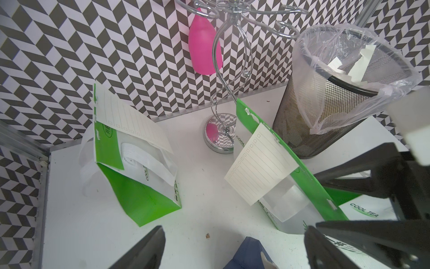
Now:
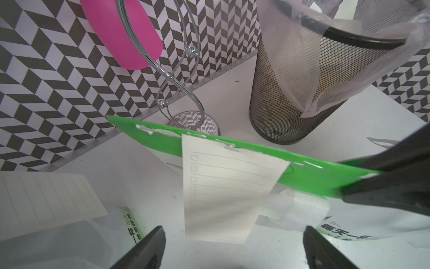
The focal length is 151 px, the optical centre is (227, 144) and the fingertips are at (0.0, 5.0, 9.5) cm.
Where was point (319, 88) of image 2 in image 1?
[324, 114]
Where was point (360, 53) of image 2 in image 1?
[352, 95]
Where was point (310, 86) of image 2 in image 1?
[318, 111]
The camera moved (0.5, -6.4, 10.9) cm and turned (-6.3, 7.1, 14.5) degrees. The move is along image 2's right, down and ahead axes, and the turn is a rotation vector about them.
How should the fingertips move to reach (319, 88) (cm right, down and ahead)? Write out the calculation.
Same point in image 1: (324, 114)
Lens distortion: small
Corrected for the turn = (324, 114) rotated by (6.3, -7.1, -14.5) degrees = (290, 78)
Disparity in x = 290 - 319 = -29 px
Pixels from centre = 290 - 227 = 63 px
Depth = (focal length · move right - pixels from centre · move ahead) / disparity = (151 · 0.5 - 63 · 10.9) / (-29) = (75.5 - 686.7) / (-29) = -611.2 / (-29) = 21.1 cm
Right of the camera ≈ 12.7 cm
Down from the camera ≈ -7.4 cm
Offset = (right, down, depth) - fingertips = (12.7, -7.4, 21.1) - (0.0, 5.0, 9.5) = (12.7, -12.4, 11.6) cm
Between the fingers? no
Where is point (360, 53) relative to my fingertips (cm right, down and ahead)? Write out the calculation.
Same point in image 1: (352, 95)
Lens distortion: small
Corrected for the turn = (352, 95) rotated by (6.3, -7.1, -14.5) degrees = (312, 54)
Disparity in x = 312 - 360 = -48 px
Pixels from centre = 312 - 227 = 85 px
Depth = (focal length · move right - pixels from centre · move ahead) / disparity = (151 · 0.5 - 85 · 10.9) / (-48) = (75.5 - 926.5) / (-48) = -851 / (-48) = 17.7 cm
Right of the camera ≈ 15.6 cm
Down from the camera ≈ -10.2 cm
Offset = (right, down, depth) - fingertips = (15.6, -10.2, 17.7) - (0.0, 5.0, 9.5) = (15.6, -15.2, 8.2) cm
Between the fingers? no
